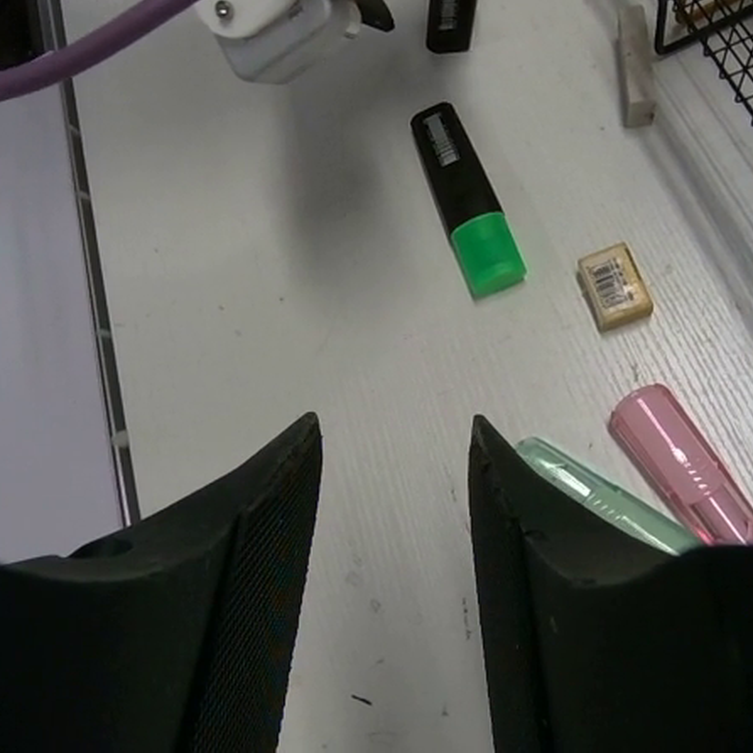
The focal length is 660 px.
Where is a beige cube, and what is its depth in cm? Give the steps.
Position in the image: (615, 286)
Edge pixels: (599, 252), (627, 322)
Size in the image = sqrt((627 - 599)^2 + (322 - 252)^2) = 75 px
Actual size: about 3.3 cm
Depth = focal length * actual size / size in the image = 660 * 3.3 / 75 = 29.0 cm
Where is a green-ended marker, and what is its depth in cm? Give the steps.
Position in the image: (463, 195)
Edge pixels: (437, 211), (492, 188)
Size in the image = sqrt((492 - 437)^2 + (211 - 188)^2) = 60 px
Actual size: about 2.8 cm
Depth = focal length * actual size / size in the image = 660 * 2.8 / 60 = 30.8 cm
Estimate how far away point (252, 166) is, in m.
0.371
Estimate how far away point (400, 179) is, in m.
0.342
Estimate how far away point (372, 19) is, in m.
0.332
